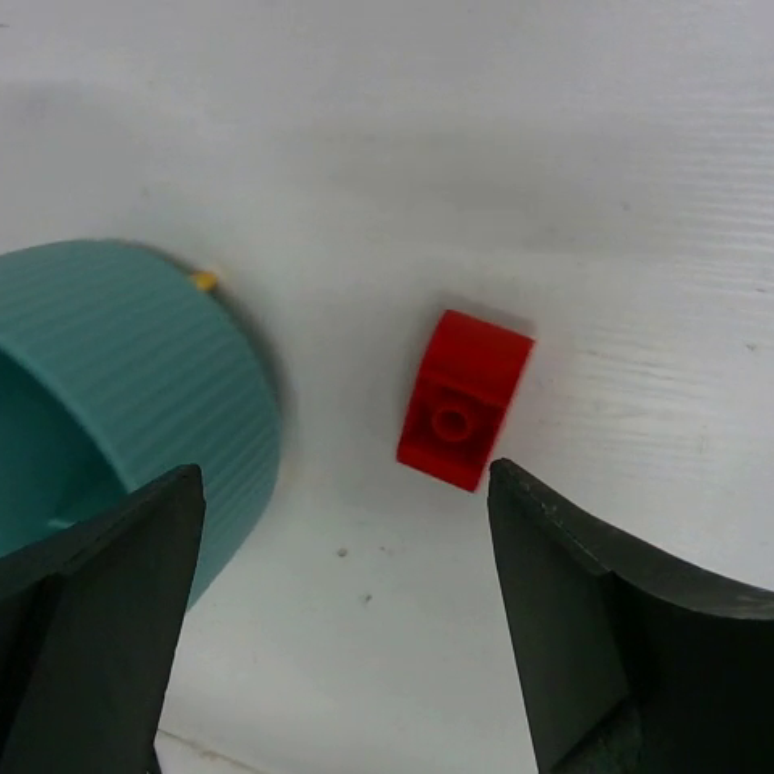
To line up with the red brick at pixel column 463, row 399, should the gripper slide right or left?
A: left
B: right
B
To be centred horizontally in the shot, must the dish at pixel column 91, row 379 move to the right or to the left?
A: left
B: right
B
